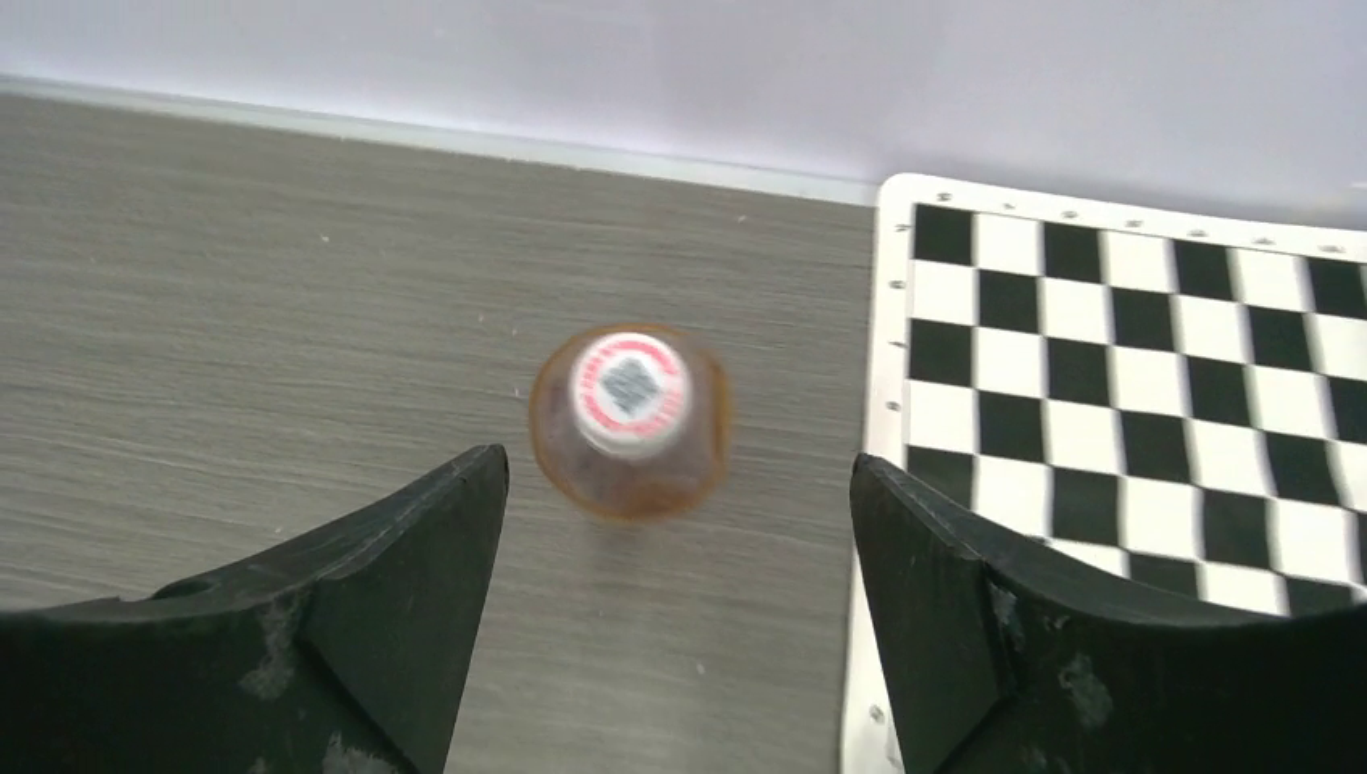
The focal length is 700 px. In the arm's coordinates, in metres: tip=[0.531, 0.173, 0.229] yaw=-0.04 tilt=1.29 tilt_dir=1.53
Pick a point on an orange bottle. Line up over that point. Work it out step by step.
Orange bottle: pixel (629, 411)
Where the gripper would land: (685, 592)
Offset right in the image ≈ -0.024 m
Offset up in the image ≈ 0.064 m
Image right, in the arm's axes = (cos(yaw), sin(yaw)) = (cos(-0.04), sin(-0.04)) = (0.999, -0.040)
Image up, in the arm's axes = (-sin(yaw), cos(yaw)) = (0.040, 0.999)
Move = offset right × image right + offset up × image up = -0.024 × (0.999, -0.040) + 0.064 × (0.040, 0.999) = (-0.021, 0.065) m
New position = tip + move = (0.531, 0.173) + (-0.021, 0.065) = (0.510, 0.238) m
Length of the move = √((-0.021)² + 0.065²) = 0.068 m
Lined up before the move (within 0.02 m)? 0.068 ≥ 0.02, so no
